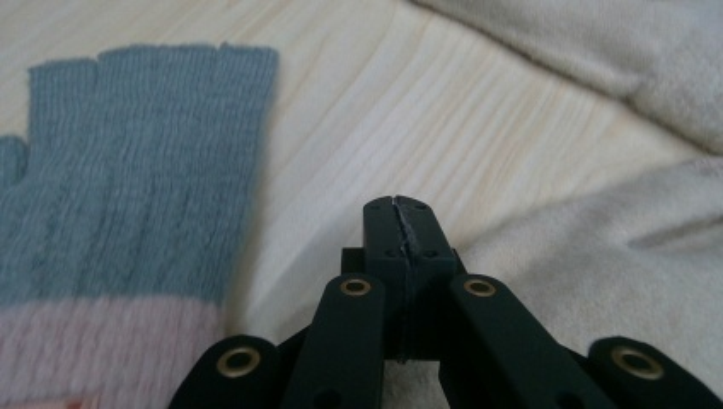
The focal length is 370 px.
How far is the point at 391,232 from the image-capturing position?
0.087m

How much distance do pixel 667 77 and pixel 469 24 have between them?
80mm

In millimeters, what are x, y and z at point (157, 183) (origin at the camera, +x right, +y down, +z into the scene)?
(-67, -7, 121)

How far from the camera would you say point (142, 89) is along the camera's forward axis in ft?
0.454

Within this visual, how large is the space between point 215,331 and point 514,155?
0.384 ft

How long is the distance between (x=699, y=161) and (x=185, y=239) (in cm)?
18.6

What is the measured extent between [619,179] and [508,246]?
0.052 metres

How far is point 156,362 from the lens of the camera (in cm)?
9.3

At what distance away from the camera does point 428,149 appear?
0.139 m

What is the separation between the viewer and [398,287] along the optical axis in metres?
0.078

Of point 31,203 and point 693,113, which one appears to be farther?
point 693,113

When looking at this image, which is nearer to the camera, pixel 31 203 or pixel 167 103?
pixel 31 203

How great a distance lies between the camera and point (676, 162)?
13.9 cm

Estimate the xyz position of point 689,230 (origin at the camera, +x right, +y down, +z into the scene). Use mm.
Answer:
(115, 9, 128)

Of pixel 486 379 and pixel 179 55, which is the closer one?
pixel 486 379

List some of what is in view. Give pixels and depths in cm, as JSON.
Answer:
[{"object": "pink cuff", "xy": [125, 346], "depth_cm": 9.4}, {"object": "cream glove", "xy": [614, 237], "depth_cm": 12.7}]

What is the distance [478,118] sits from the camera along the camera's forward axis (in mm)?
145

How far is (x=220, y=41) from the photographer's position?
15.8cm
